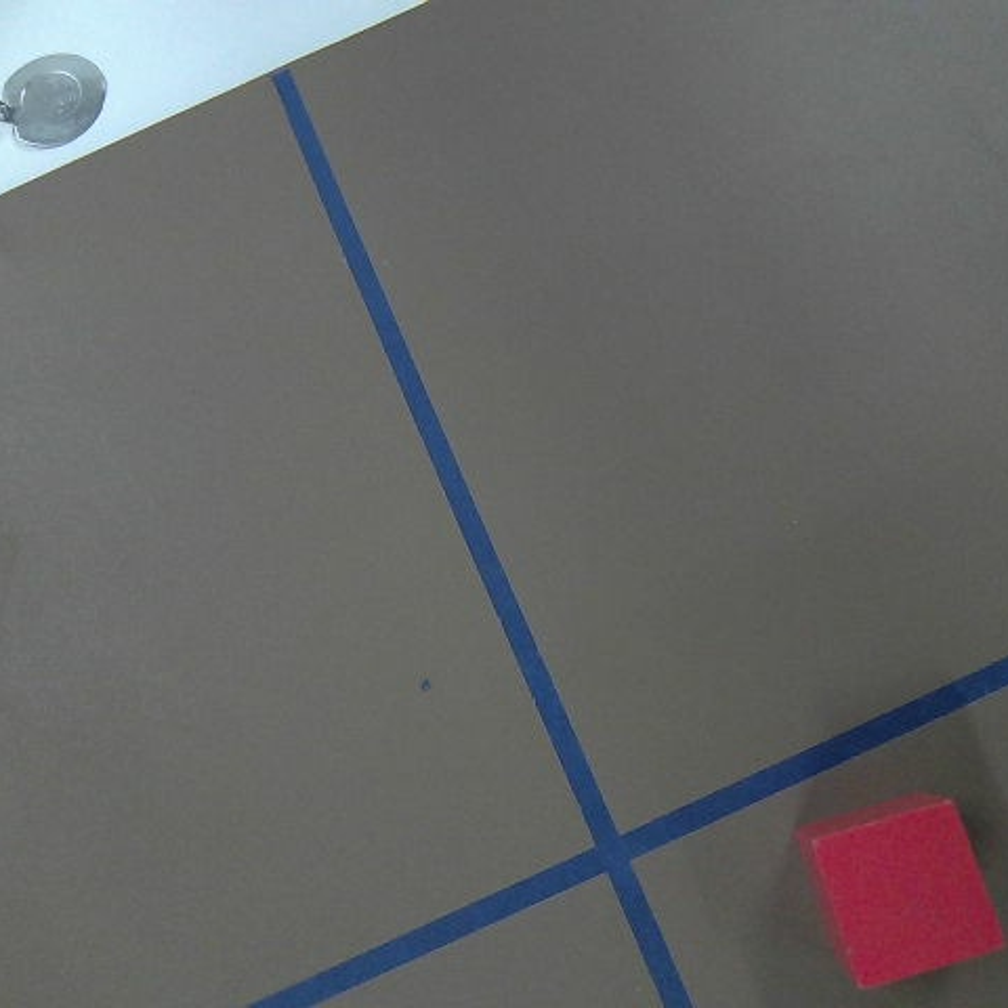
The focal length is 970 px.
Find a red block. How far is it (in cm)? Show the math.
Pixel: (904, 893)
Endpoints: (826, 913), (976, 863)
Size in pixels = √((976 − 826)² + (913 − 863)²) = 158 px
Physical size ≈ 5.3 cm
Distance = focal length × physical size / size in pixels = 970 × 5.3 / 158 = 32.5 cm
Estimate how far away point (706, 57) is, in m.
0.46
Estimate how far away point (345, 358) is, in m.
0.45
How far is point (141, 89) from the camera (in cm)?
58.3
